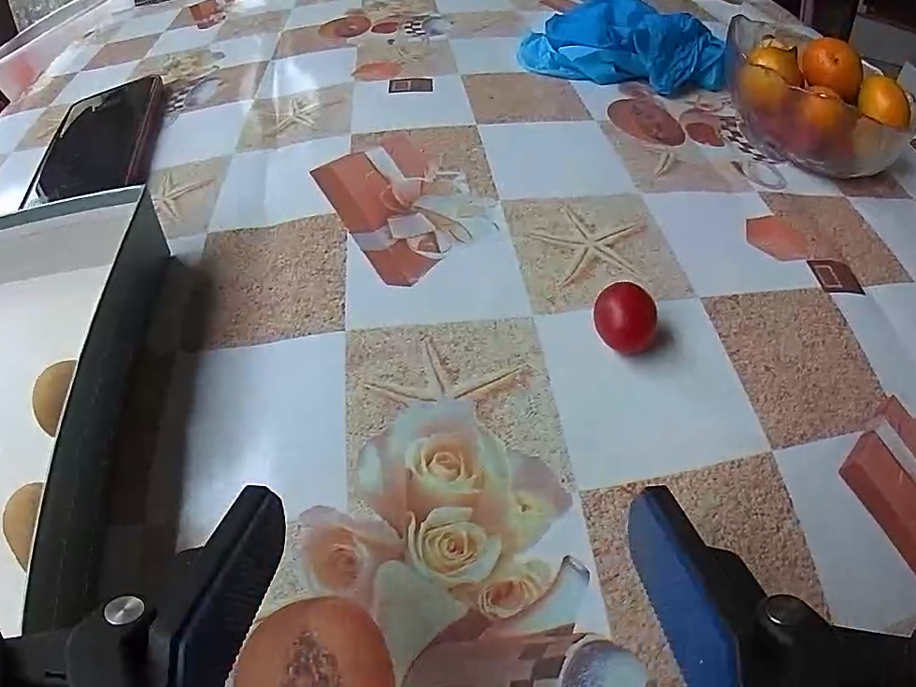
Q: Which side of the red tomato at 623,307, right or left as the camera sees it, would you poke so that it slides closer to the orange at 825,63? Format: JSON
A: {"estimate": "left"}
Q: Numbering the items starting from the image's right edge, which gets number 1, the orange at 825,63 or the red tomato at 623,307? Format: JSON
A: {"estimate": "the orange"}
Q: Scanning the photo from top to bottom, which of the orange at 825,63 or the red tomato at 623,307 would you reach first? Format: JSON
A: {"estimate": "the orange"}
